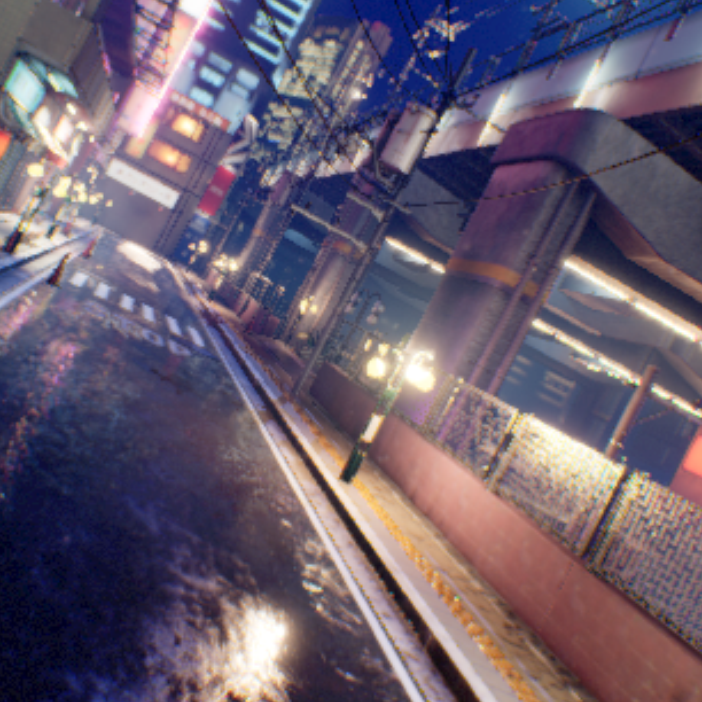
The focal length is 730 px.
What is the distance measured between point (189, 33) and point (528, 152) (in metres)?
25.0

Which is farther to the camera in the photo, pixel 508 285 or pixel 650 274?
pixel 650 274

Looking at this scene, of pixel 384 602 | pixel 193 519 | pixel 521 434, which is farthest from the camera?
pixel 521 434

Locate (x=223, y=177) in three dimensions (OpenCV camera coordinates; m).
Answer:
(-11.35, -15.38, 62.25)

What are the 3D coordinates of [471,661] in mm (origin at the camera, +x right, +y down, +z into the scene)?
(1073, 2838, 7325)

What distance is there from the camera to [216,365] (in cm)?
1809

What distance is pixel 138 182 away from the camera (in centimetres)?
5894

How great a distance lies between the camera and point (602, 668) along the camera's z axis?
8.24 metres

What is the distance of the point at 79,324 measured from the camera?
550 inches

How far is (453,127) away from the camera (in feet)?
88.5

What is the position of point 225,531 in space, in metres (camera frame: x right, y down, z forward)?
(-1.33, 1.81, 7.72)

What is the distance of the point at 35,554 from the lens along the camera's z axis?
5.25 m

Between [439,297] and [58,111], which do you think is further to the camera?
[58,111]

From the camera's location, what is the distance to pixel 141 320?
18.9 metres

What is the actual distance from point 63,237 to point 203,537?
23619 millimetres

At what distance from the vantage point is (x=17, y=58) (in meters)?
14.5

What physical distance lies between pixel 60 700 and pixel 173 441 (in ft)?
19.2

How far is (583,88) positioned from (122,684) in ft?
60.8

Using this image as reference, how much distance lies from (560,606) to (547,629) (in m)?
0.32

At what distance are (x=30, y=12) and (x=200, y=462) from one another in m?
10.9

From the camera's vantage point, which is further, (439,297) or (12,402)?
(439,297)

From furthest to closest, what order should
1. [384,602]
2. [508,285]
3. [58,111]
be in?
[58,111]
[508,285]
[384,602]

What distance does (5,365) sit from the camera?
899 centimetres
